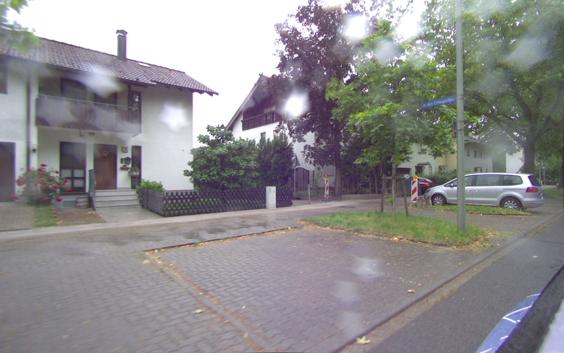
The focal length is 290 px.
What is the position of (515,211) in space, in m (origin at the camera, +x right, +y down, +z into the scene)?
(9.39, 1.44, 11.56)

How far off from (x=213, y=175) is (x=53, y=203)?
22.4 ft

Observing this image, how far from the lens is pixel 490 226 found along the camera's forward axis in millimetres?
8443

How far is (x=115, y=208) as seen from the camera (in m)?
12.0

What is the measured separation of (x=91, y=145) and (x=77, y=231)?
7.19 m

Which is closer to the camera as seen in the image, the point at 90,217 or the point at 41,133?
the point at 90,217

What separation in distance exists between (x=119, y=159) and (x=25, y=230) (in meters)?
6.73

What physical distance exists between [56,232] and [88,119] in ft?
20.5

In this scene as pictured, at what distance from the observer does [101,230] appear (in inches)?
303

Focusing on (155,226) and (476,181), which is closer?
(155,226)

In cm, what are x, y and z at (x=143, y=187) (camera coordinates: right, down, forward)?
(-616, 63, 1335)

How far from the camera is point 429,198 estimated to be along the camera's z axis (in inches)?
544

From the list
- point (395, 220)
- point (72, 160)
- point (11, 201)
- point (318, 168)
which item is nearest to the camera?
point (395, 220)

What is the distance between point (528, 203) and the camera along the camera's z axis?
12.1 m

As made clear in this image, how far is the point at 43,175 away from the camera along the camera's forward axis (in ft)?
34.4

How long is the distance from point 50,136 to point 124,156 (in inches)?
115

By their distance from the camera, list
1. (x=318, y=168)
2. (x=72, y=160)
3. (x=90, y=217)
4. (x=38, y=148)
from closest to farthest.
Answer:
(x=90, y=217)
(x=38, y=148)
(x=72, y=160)
(x=318, y=168)

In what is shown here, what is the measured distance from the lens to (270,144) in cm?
2238

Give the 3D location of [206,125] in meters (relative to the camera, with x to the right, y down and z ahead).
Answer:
(-3.30, -2.09, 13.34)

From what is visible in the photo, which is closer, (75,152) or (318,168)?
(75,152)

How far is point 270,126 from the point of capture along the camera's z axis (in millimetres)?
26877

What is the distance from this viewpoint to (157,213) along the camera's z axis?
36.3 ft

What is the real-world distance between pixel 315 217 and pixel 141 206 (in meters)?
8.22
